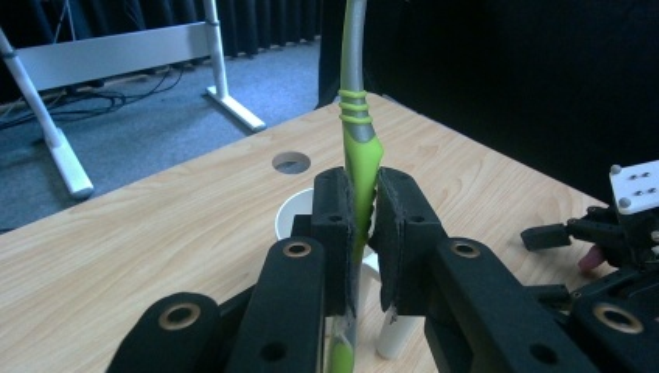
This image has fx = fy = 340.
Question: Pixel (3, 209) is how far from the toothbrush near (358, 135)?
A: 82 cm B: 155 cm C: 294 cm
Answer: B

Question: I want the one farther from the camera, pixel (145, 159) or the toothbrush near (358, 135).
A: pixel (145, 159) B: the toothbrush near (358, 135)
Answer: A

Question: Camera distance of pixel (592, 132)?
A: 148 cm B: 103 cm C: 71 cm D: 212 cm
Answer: B

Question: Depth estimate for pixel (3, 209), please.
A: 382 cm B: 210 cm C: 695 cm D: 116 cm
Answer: D

